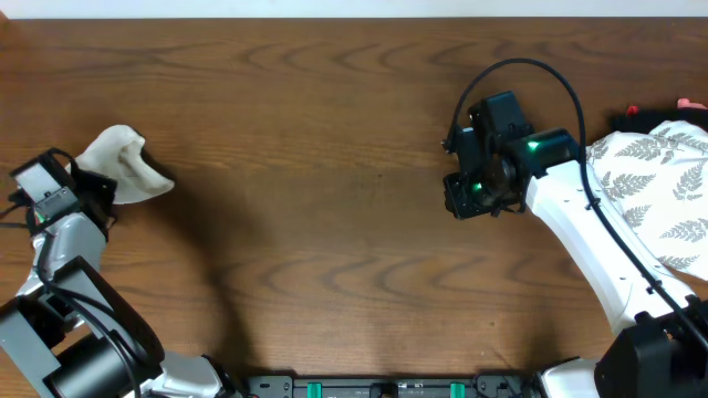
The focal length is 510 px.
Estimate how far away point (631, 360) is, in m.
0.417
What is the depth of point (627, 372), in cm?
42.8
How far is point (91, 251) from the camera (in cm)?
57.8
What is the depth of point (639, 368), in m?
0.408
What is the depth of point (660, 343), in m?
0.404
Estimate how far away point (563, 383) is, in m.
0.629
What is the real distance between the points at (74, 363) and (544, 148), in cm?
50.7
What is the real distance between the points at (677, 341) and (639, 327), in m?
0.095
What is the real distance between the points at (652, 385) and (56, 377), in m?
0.509
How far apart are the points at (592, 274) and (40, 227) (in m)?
0.638
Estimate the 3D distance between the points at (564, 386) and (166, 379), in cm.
47.2
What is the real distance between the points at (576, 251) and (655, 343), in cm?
11.7
